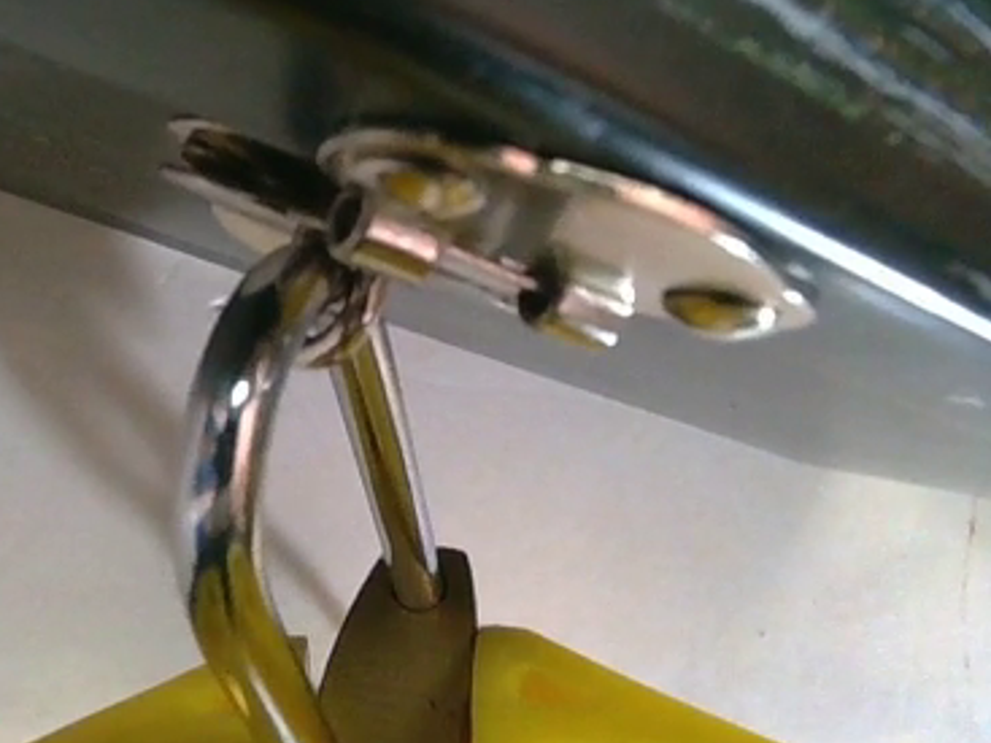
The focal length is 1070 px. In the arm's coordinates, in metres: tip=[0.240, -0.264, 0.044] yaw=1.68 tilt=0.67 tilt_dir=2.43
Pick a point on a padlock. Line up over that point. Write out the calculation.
Padlock: at (392, 668)
Spot straight below the gripper: (389, 696)
Offset right in the picture ≈ -0.002 m
Offset up in the picture ≈ 0.004 m
Picture right, in the arm's axes = (cos(yaw), sin(yaw)) = (cos(1.68), sin(1.68)) = (-0.109, 0.994)
Picture up, in the arm's axes = (-sin(yaw), cos(yaw)) = (-0.994, -0.109)
Move = offset right × picture right + offset up × picture up = -0.002 × (-0.109, 0.994) + 0.004 × (-0.994, -0.109) = (-0.004, -0.002) m
Goal = tip + move = (0.240, -0.264) + (-0.004, -0.002) = (0.236, -0.266) m
Length of the move = √((-0.004)² + (-0.002)²) = 0.004 m
Lined up before moving (within 0.02 m)? 0.004 < 0.02, so yes
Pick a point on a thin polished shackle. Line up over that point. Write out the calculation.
Thin polished shackle: at (230, 466)
Spot straight below the gripper: (389, 696)
Offset right in the picture ≈ -0.024 m
Offset up in the picture ≈ 0.026 m
Picture right, in the arm's axes = (cos(yaw), sin(yaw)) = (cos(1.68), sin(1.68)) = (-0.109, 0.994)
Picture up, in the arm's axes = (-sin(yaw), cos(yaw)) = (-0.994, -0.109)
Move = offset right × picture right + offset up × picture up = -0.024 × (-0.109, 0.994) + 0.026 × (-0.994, -0.109) = (-0.023, -0.027) m
Goal = tip + move = (0.240, -0.264) + (-0.023, -0.027) = (0.217, -0.291) m
Length of the move = √((-0.023)² + (-0.027)²) = 0.035 m
Lined up before moving (within 0.02 m)? 0.035 ≥ 0.02, so no
